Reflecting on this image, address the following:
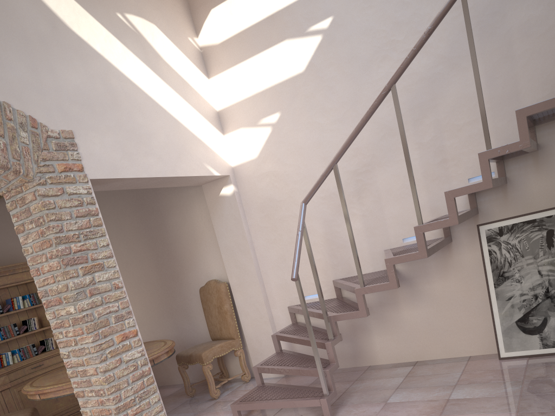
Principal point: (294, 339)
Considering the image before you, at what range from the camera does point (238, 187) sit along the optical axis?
519 cm

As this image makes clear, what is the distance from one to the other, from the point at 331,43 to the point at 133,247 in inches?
130

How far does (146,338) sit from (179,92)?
10.3 ft

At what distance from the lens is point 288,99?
466 centimetres

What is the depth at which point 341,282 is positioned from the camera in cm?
460

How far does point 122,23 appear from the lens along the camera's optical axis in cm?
405

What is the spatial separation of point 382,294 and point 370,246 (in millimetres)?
474

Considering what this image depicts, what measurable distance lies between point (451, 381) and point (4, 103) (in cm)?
376

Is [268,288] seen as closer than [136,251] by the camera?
Yes

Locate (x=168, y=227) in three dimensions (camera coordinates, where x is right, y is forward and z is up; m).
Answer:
(-1.48, 5.79, 1.31)

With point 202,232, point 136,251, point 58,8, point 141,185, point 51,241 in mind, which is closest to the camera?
point 51,241

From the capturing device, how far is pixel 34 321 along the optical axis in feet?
19.5

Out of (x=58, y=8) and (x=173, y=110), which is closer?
(x=58, y=8)

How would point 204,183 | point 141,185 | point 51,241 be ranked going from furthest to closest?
point 204,183 → point 141,185 → point 51,241

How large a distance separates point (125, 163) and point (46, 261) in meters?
1.06

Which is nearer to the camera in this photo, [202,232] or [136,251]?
[202,232]

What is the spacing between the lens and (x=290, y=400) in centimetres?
399

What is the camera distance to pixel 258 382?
4.65 m

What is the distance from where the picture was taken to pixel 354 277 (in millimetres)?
4747

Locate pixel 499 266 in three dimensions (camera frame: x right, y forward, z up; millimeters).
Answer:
(1713, 4099, 609)

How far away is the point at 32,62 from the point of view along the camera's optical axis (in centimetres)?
331

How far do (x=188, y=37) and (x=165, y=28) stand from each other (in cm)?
33

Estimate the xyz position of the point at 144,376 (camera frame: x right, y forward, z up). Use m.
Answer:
(-1.16, 3.81, -0.29)
